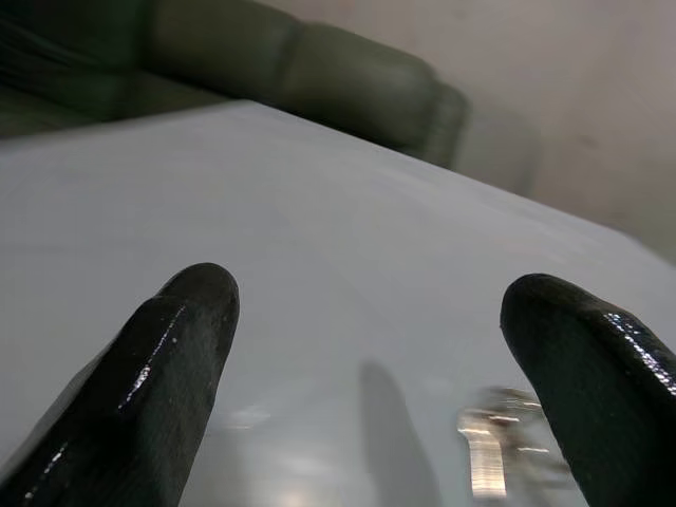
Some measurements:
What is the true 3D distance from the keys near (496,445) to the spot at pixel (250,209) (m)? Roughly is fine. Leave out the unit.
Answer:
0.21
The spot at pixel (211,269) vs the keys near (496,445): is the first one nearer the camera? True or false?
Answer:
true
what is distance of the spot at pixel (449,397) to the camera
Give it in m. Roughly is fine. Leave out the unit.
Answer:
0.18
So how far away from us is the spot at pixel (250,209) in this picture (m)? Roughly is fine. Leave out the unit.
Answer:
0.30
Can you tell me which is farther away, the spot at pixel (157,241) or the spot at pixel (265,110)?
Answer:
spot at pixel (265,110)
